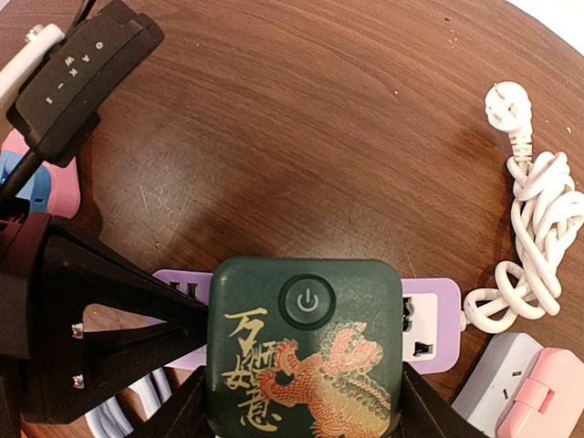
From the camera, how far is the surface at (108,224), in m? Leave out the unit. 0.178
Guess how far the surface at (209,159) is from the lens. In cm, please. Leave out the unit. 18.9
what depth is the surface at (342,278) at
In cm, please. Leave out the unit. 8.3
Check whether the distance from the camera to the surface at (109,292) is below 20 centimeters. Yes
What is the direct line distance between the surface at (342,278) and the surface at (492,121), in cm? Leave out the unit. 16.9
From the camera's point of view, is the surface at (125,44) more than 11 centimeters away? No
